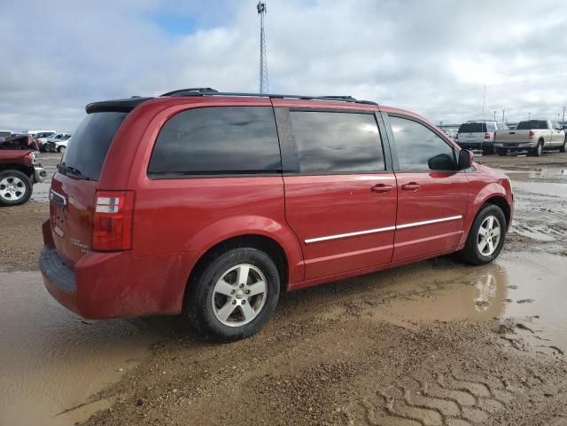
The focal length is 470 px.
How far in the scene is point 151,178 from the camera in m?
2.95

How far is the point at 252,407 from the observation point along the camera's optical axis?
2658 millimetres

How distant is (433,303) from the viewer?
4.17 meters

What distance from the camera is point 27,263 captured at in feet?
17.9

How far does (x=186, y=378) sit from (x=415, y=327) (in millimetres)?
1807

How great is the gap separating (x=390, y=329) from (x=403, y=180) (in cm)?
134

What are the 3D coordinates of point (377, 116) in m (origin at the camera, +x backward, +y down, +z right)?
(-4.23, -0.86, 0.85)

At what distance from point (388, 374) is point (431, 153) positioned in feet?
7.90

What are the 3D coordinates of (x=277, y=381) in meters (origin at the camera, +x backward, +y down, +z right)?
(-2.93, 1.04, -0.04)

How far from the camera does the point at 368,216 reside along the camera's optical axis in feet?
13.0

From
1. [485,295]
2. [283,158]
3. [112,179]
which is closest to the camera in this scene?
[112,179]

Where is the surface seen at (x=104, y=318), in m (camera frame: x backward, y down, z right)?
(-3.01, 0.67, -1.14)

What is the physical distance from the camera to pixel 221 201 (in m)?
3.17

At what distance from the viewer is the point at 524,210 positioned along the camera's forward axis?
8.58 meters

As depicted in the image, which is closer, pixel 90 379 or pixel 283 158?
pixel 90 379

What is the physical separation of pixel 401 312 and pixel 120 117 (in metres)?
2.69

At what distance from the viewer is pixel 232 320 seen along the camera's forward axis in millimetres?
3434

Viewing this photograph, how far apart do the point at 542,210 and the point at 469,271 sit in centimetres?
445

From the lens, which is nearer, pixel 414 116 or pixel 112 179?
pixel 112 179

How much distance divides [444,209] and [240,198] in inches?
91.2

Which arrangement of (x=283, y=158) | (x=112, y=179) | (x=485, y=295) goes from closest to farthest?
(x=112, y=179)
(x=283, y=158)
(x=485, y=295)

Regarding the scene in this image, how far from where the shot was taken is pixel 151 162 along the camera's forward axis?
299 centimetres

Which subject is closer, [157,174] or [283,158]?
[157,174]
